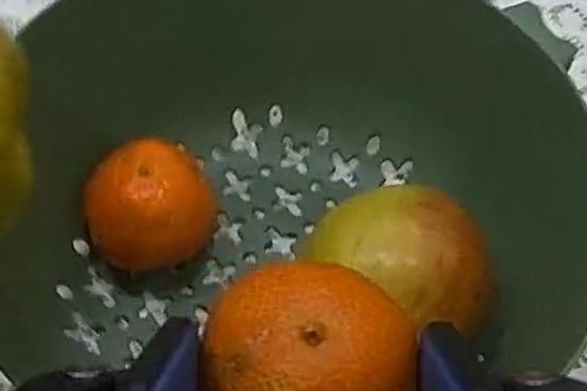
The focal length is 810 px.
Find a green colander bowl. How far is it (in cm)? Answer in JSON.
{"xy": [548, 113], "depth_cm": 26.2}
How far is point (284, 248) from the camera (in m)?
0.30
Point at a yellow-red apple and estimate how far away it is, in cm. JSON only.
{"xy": [409, 247], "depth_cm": 23.6}
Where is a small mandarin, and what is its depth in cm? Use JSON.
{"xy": [150, 204], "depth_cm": 26.5}
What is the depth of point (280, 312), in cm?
14.5
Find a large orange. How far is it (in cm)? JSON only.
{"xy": [307, 371], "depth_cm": 13.8}
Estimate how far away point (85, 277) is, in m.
0.28
